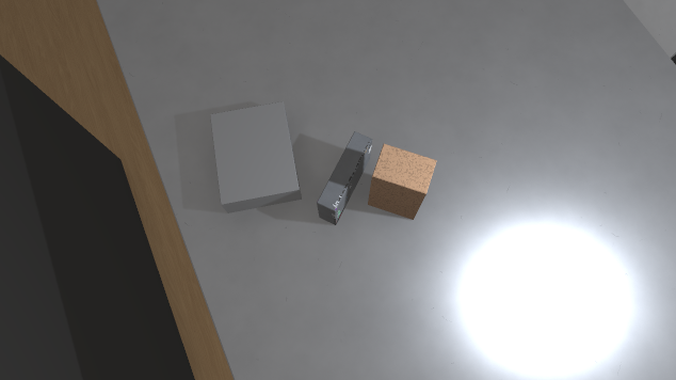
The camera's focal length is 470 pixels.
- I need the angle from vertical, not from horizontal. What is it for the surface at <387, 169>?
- 90°
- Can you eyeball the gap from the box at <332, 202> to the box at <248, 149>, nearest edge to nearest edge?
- 0.035 m
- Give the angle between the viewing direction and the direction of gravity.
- 19°
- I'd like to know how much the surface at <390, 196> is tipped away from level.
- 90°
